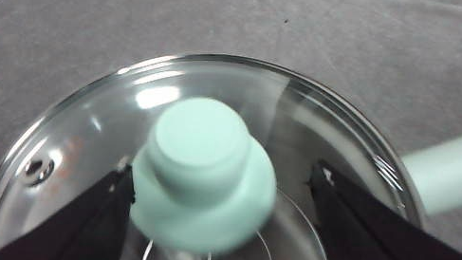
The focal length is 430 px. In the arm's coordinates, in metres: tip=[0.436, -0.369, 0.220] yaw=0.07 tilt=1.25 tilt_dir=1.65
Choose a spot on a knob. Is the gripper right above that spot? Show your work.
Knob: pixel (200, 172)
Going straight down, the gripper lands at: (227, 192)
Gap right in the picture ≈ -0.008 m
Gap up in the picture ≈ 0.003 m
Picture right, in the arm's axes = (cos(yaw), sin(yaw)) = (cos(0.07), sin(0.07)) = (0.998, 0.070)
Picture up, in the arm's axes = (-sin(yaw), cos(yaw)) = (-0.070, 0.998)
Move = gap right × picture right + gap up × picture up = -0.008 × (0.998, 0.070) + 0.003 × (-0.070, 0.998) = (-0.008, 0.002) m
Goal = tip + move = (0.436, -0.369) + (-0.008, 0.002) = (0.428, -0.367) m
Distance to move = √((-0.008)² + 0.002²) = 0.008 m
Lined up (within 0.02 m)? 0.008 < 0.02, so yes
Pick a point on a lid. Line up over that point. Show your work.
Lid: pixel (101, 129)
Going straight down, the gripper lands at: (227, 192)
Gap right in the picture ≈ -0.058 m
Gap up in the picture ≈ 0.061 m
Picture right, in the arm's axes = (cos(yaw), sin(yaw)) = (cos(0.07), sin(0.07)) = (0.998, 0.070)
Picture up, in the arm's axes = (-sin(yaw), cos(yaw)) = (-0.070, 0.998)
Move = gap right × picture right + gap up × picture up = -0.058 × (0.998, 0.070) + 0.061 × (-0.070, 0.998) = (-0.062, 0.057) m
Goal = tip + move = (0.436, -0.369) + (-0.062, 0.057) = (0.374, -0.312) m
Distance to move = √((-0.062)² + 0.057²) = 0.084 m
Lined up before the move (within 0.02 m)? 0.084 ≥ 0.02, so no
